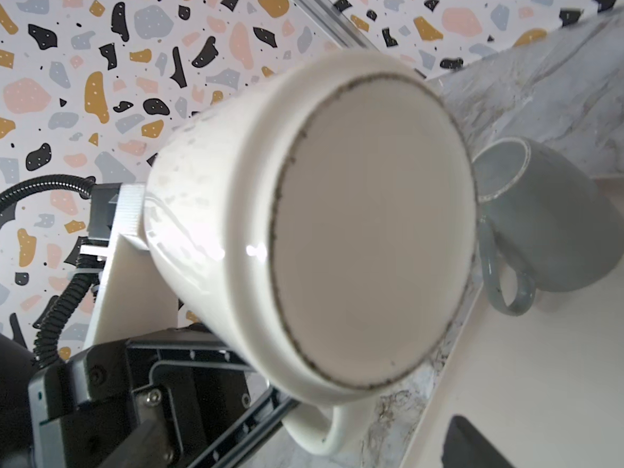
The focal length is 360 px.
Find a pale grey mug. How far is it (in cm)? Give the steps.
Pixel: (554, 227)
Edge pixels: (504, 138), (570, 290)
Apparent span = √((570 - 504)² + (290 - 138)²) = 166 px
Physical span ≈ 11.8 cm
Depth = focal length × physical span / apparent span = 360 × 11.8 / 166 = 25.6 cm
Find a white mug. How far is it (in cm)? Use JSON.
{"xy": [277, 210], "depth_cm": 6.3}
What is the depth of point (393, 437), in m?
0.34
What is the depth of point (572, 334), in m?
0.26
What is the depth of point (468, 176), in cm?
8.8
